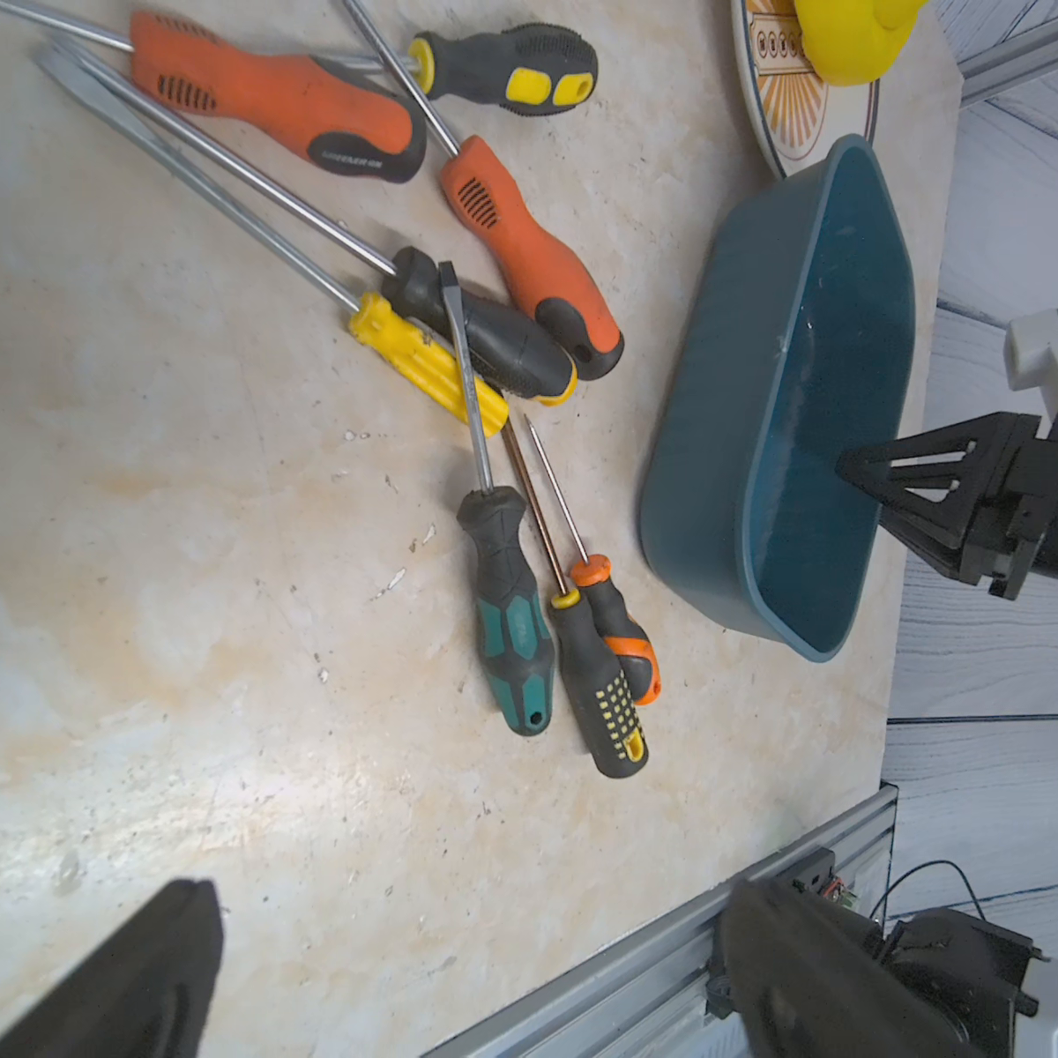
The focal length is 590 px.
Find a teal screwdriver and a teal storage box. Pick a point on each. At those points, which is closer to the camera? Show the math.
Teal screwdriver: pixel (514, 633), depth ≈ 23.0 cm
Teal storage box: pixel (743, 465), depth ≈ 26.3 cm
Compare the depths: 23.0 < 26.3
Closer to the camera: teal screwdriver
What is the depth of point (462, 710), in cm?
25.2
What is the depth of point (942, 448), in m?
0.323
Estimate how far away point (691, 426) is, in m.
0.296
